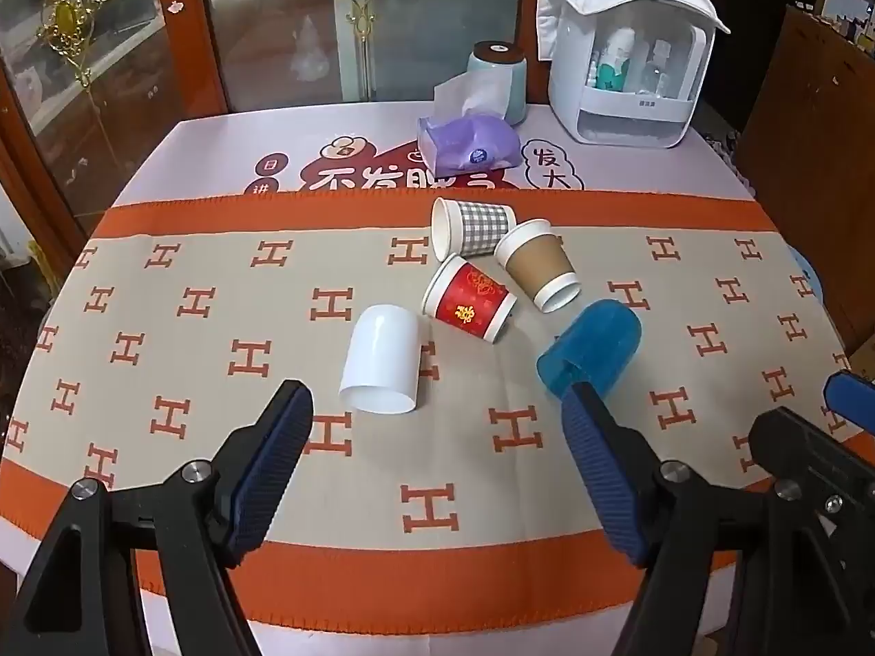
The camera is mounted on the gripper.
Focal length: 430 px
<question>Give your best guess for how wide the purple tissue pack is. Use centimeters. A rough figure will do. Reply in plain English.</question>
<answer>I'd say 9 cm.</answer>
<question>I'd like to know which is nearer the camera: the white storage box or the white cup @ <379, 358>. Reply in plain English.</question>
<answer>the white cup</answer>
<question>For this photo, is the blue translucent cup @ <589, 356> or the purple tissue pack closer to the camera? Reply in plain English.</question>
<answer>The blue translucent cup is nearer the lens.</answer>
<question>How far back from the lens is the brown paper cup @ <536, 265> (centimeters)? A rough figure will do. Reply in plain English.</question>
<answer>It's roughly 46 cm from the lens.</answer>
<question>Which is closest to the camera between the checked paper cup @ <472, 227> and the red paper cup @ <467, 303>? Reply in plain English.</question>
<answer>The red paper cup is closer.</answer>
